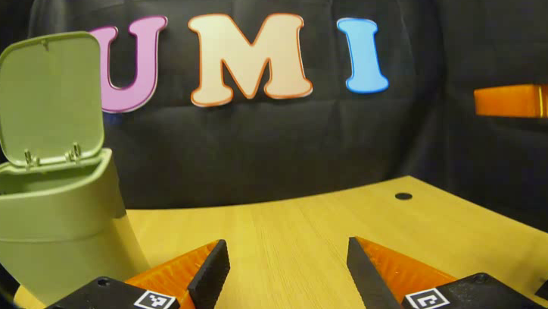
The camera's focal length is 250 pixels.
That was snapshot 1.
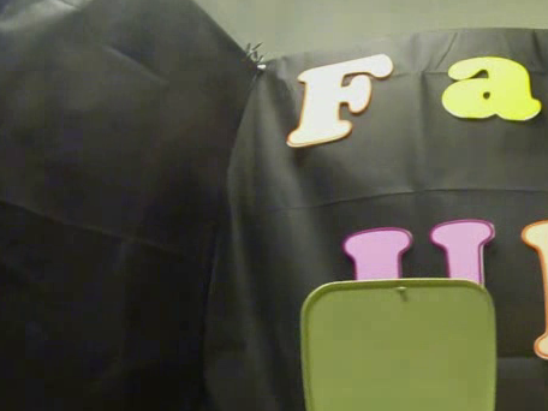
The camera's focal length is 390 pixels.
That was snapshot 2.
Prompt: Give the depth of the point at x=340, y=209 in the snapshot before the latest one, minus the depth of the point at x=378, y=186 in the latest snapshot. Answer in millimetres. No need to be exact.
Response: -217

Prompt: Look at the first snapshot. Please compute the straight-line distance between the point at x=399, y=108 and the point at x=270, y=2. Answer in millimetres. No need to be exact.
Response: 571

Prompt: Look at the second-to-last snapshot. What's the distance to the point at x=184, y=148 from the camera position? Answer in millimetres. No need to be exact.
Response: 642

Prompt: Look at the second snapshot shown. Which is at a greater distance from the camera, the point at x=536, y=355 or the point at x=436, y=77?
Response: point at x=436, y=77

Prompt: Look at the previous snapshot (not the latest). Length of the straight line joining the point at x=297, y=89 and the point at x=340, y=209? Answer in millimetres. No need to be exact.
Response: 398

